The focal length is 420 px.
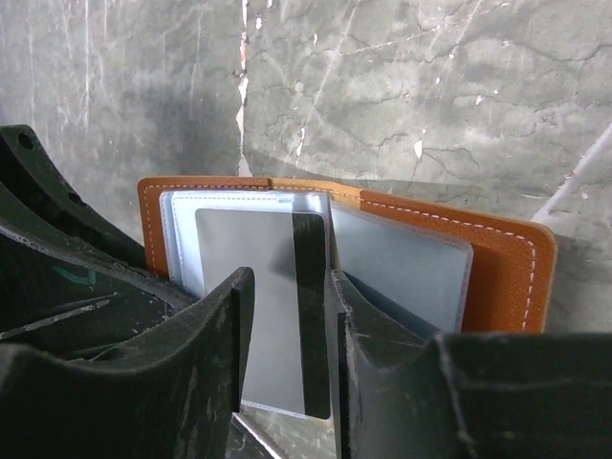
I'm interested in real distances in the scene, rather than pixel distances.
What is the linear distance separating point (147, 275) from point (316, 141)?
88 millimetres

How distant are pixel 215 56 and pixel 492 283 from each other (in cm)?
14.3

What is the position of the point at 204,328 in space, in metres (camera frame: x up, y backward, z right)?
(-0.021, -0.089, -0.022)

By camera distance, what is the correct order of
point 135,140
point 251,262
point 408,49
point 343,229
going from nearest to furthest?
point 408,49 → point 343,229 → point 251,262 → point 135,140

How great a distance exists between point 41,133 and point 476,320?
44.7 centimetres

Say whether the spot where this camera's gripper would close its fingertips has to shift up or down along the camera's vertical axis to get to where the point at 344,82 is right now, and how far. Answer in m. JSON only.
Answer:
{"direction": "up", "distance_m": 0.065}

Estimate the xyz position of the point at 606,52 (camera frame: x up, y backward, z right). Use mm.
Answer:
(36, -84, 62)

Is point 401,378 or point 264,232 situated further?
point 264,232

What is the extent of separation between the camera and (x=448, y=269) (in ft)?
0.370

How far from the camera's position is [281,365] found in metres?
0.167

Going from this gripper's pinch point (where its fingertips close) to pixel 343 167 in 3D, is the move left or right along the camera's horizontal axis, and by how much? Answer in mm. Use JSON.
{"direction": "right", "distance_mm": 19}

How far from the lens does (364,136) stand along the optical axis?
0.432 feet

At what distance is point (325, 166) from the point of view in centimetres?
14.7

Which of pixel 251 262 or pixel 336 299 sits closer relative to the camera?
pixel 336 299

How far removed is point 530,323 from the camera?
0.104 meters

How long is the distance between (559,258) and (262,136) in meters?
0.113

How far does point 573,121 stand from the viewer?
3.58 inches

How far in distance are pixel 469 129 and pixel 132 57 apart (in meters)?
0.202

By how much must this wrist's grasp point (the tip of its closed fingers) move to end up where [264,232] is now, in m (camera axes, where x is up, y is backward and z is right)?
(0.017, -0.005, -0.009)

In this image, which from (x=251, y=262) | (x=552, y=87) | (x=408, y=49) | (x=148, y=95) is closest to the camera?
(x=552, y=87)

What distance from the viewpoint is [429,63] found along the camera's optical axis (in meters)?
0.111

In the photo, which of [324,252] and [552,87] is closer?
[552,87]

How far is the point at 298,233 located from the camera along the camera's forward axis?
14.8cm

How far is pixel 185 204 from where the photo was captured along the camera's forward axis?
0.164 m

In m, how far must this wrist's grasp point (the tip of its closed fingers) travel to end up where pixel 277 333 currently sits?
0.028

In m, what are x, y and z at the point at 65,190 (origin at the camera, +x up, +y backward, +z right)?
(0.018, -0.186, -0.109)

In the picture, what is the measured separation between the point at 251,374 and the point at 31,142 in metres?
0.142
